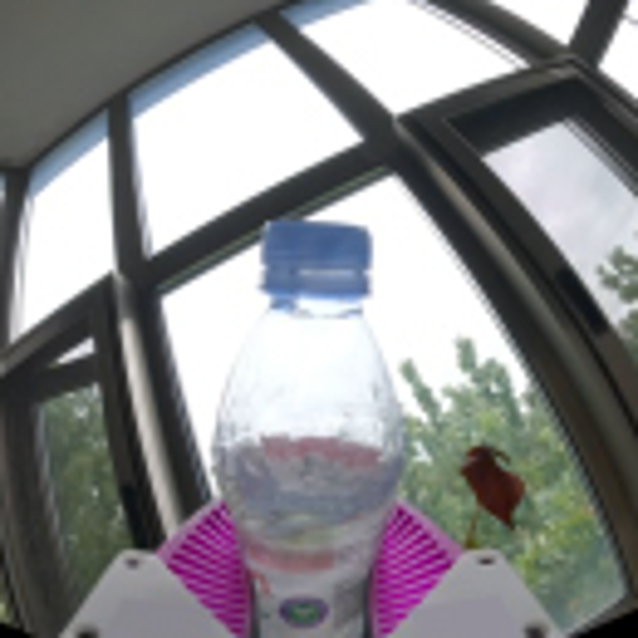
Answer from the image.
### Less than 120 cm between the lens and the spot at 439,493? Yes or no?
yes

